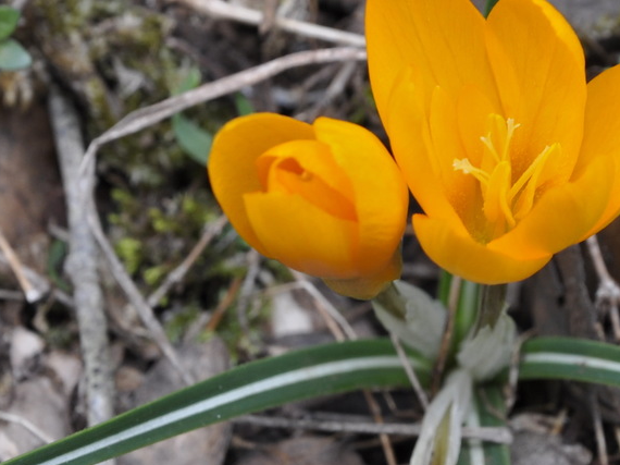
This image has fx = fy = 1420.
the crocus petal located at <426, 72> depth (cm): 16.6
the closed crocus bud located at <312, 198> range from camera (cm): 15.4
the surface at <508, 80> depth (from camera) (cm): 16.8
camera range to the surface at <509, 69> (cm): 16.7
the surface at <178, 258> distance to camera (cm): 21.4
